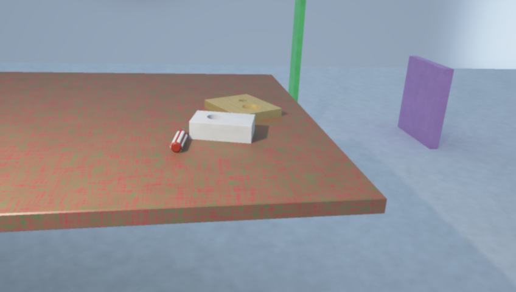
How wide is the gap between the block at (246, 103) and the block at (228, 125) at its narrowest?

Roughly 3.7 centimeters

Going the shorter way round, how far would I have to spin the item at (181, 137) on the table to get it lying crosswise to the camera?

Roughly 90 degrees

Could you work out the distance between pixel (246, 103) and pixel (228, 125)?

Roughly 22.9 centimeters

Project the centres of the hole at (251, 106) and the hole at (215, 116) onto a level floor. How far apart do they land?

Roughly 16.5 centimeters

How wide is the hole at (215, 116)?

Roughly 3.8 centimeters

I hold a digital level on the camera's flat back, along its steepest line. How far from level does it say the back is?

Roughly 69 degrees

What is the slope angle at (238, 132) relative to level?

Roughly 90 degrees

